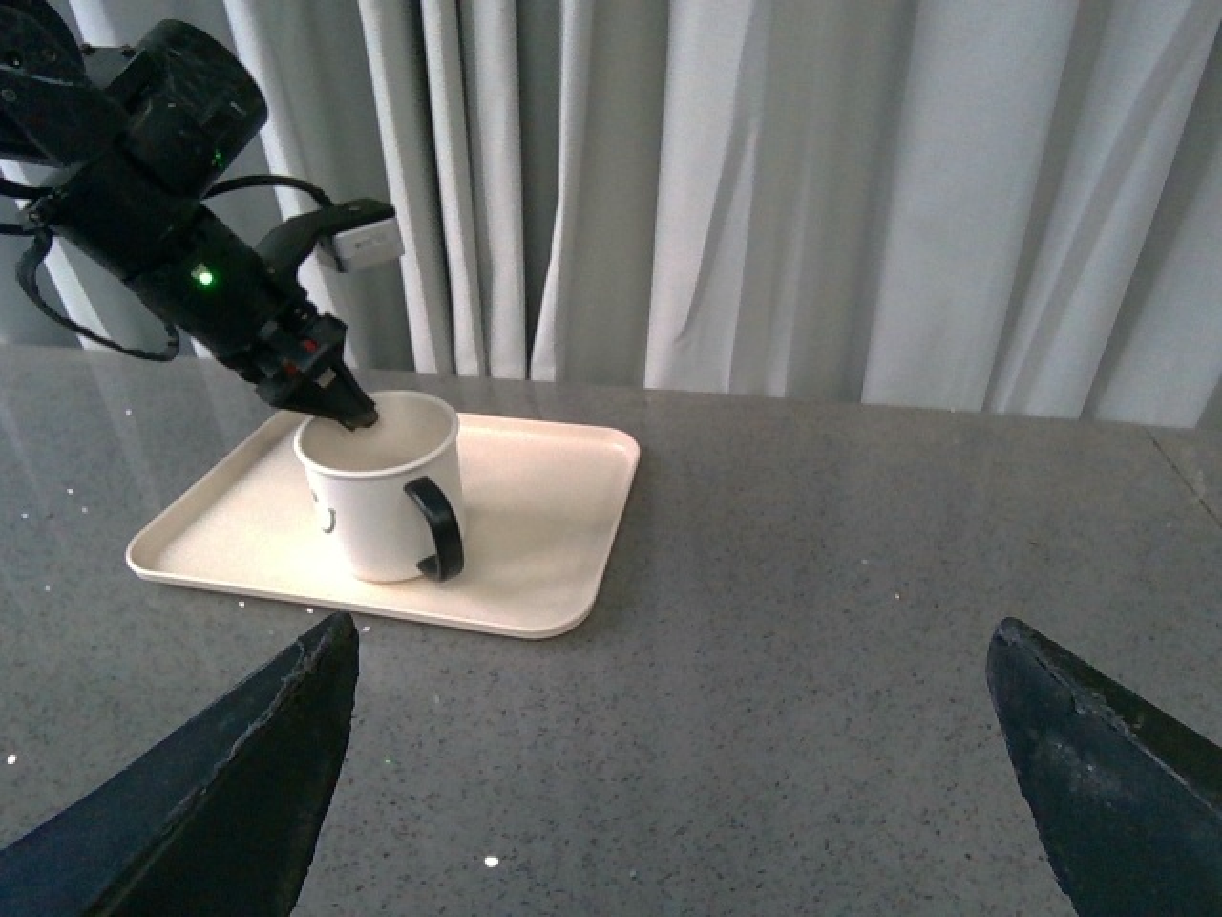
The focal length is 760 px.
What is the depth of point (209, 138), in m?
0.34
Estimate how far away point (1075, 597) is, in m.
0.45
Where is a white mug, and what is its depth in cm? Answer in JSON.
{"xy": [384, 478], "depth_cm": 41.6}
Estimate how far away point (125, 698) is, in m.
0.39
